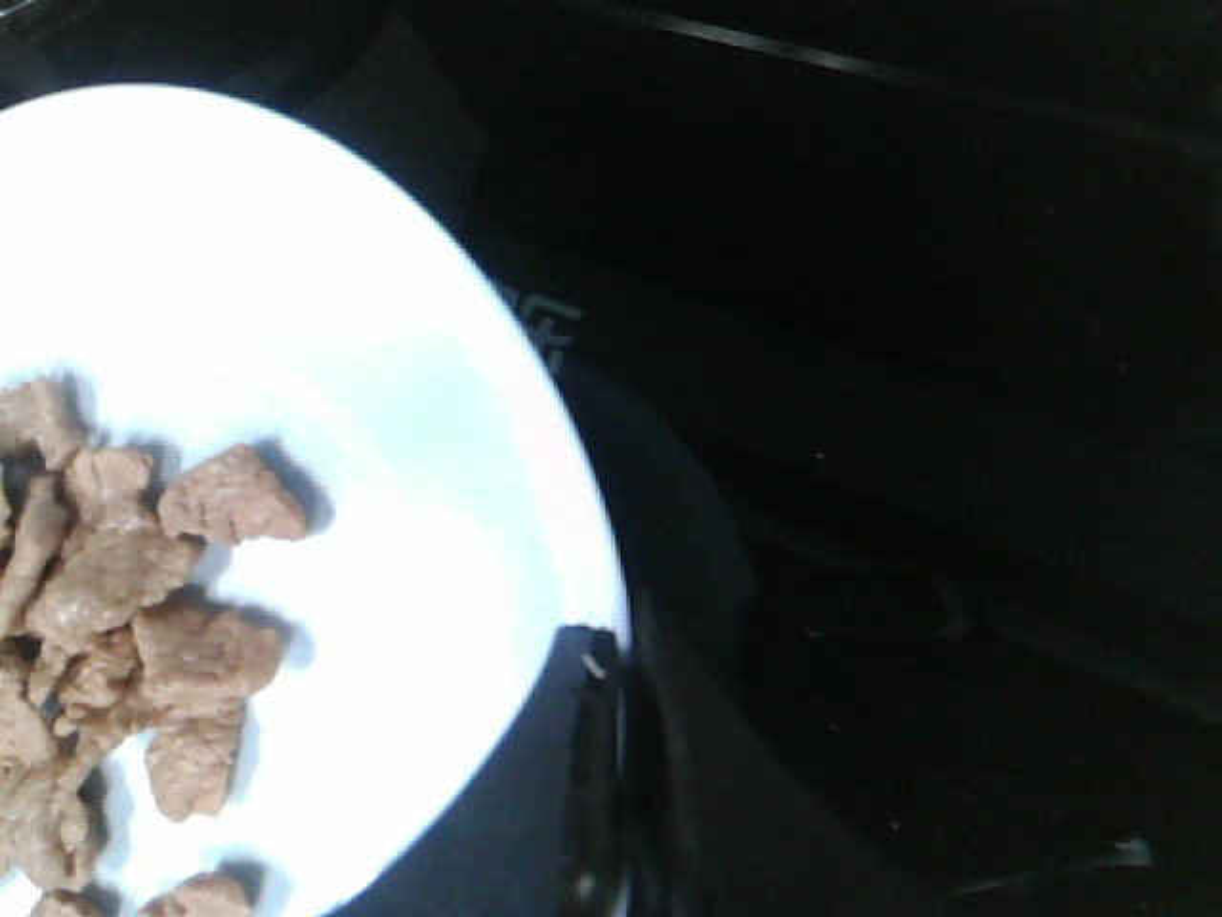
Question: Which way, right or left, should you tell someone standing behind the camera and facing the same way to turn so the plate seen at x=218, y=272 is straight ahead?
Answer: left

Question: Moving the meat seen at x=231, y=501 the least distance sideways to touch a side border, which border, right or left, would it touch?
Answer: left

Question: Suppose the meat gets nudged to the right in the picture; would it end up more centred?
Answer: yes

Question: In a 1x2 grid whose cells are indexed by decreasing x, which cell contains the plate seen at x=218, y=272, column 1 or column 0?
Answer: column 1

